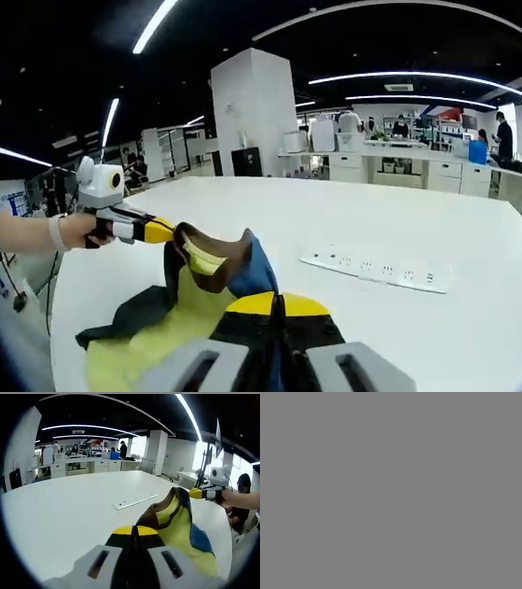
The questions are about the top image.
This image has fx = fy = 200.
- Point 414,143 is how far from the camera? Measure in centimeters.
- 368.3 cm
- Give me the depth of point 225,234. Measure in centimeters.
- 52.4 cm
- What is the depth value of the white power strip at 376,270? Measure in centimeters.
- 28.7 cm
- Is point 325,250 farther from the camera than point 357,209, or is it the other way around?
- Point 357,209
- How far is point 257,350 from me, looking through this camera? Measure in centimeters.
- 5.5 cm
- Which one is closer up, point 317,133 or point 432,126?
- Point 317,133
